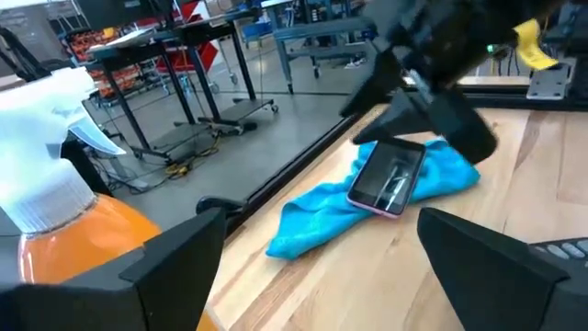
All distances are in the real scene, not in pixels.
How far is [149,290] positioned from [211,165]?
96.52 inches

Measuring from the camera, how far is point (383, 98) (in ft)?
1.041

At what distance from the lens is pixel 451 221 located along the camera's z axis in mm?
91

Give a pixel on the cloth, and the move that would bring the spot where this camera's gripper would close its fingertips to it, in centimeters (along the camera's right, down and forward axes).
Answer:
(312, 216), offset (1.2, 4.6, 29.4)

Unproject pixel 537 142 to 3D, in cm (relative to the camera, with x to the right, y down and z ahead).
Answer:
(37.9, -4.2, 46.4)

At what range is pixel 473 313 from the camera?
0.080 meters

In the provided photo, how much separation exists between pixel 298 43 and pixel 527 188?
3.549 m

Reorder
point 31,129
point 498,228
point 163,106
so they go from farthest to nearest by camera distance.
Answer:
1. point 163,106
2. point 498,228
3. point 31,129

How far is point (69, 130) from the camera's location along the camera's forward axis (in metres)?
0.165

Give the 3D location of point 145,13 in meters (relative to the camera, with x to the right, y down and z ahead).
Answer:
(-1.207, -1.242, 2.358)

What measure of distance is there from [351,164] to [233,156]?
6.739 feet

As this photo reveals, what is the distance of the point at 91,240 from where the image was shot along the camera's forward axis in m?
0.152

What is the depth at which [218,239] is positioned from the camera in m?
0.098

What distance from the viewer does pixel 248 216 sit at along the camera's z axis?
0.445 meters

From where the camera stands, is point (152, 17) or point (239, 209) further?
point (152, 17)

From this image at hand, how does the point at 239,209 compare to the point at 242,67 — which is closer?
the point at 239,209

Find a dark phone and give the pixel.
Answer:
(388,176)

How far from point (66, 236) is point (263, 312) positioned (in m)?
0.212

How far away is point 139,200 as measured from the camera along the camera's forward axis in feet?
7.085
